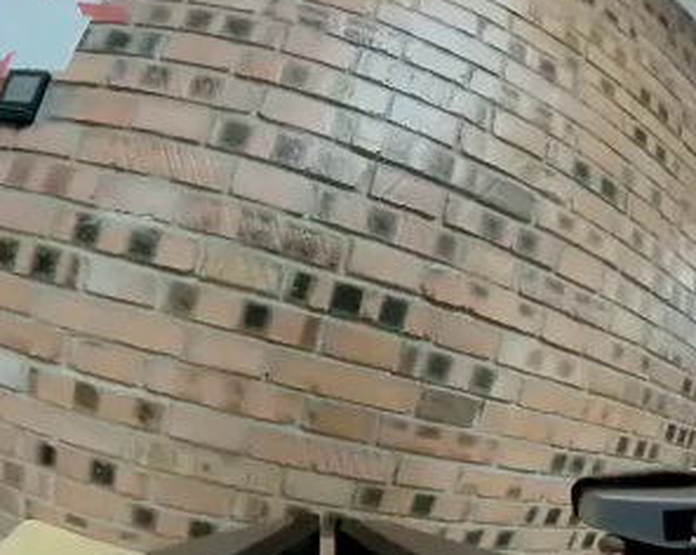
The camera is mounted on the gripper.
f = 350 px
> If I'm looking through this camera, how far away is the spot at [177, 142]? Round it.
19 in
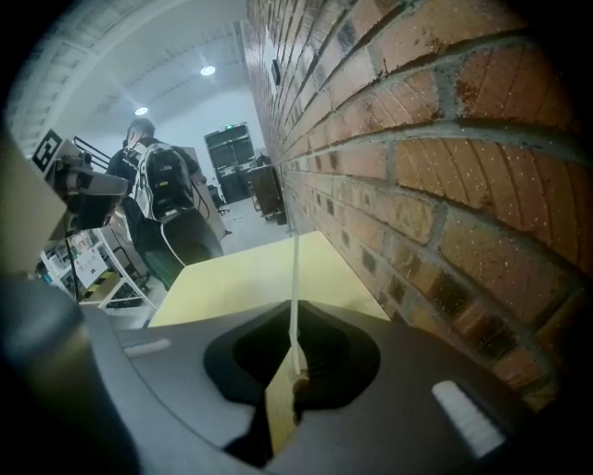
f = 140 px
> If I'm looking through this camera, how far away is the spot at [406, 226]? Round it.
6 in
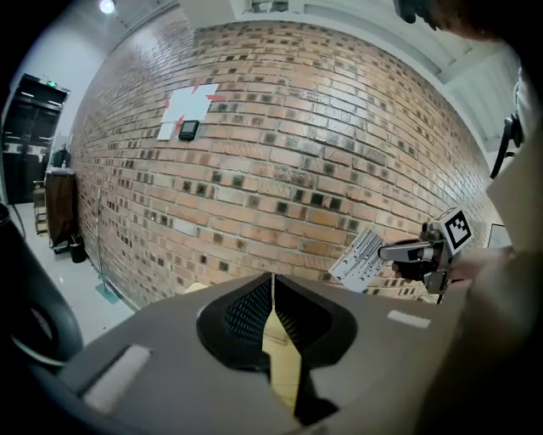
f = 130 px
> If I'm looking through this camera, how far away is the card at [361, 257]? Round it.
9 in
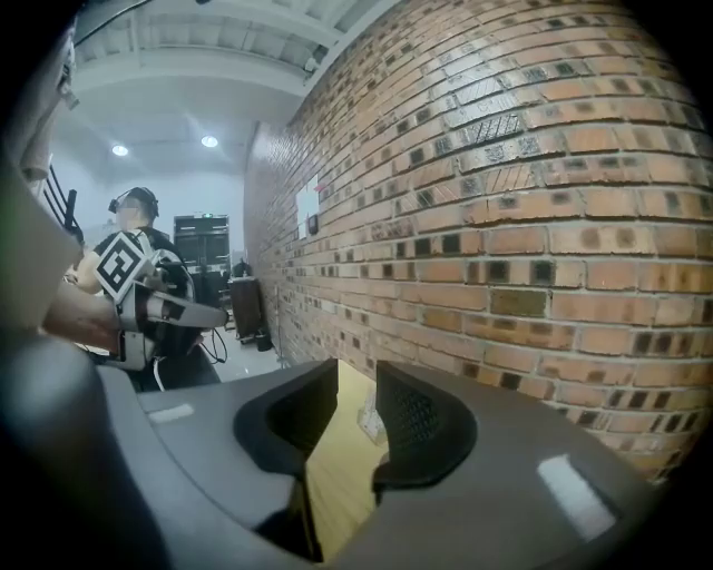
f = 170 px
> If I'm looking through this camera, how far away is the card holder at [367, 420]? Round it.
15 in
